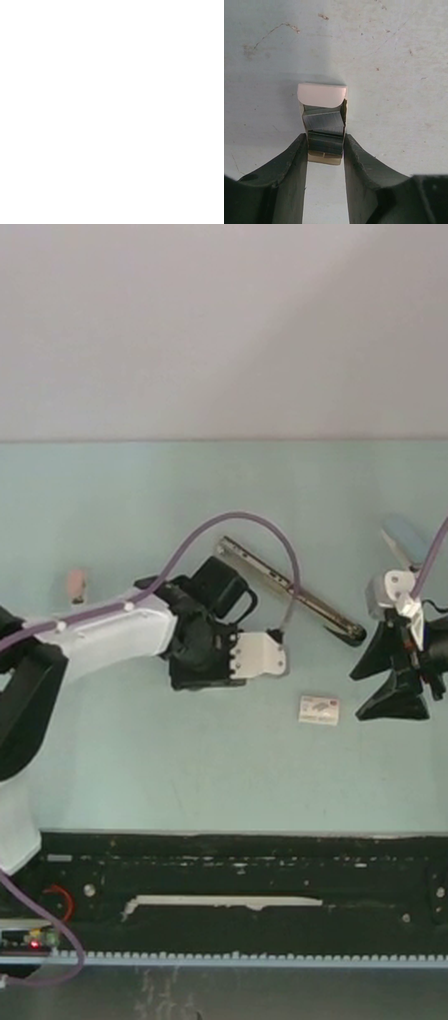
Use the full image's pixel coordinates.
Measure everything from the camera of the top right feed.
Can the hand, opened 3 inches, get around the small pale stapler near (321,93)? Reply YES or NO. YES
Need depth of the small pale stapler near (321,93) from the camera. 4.5 inches
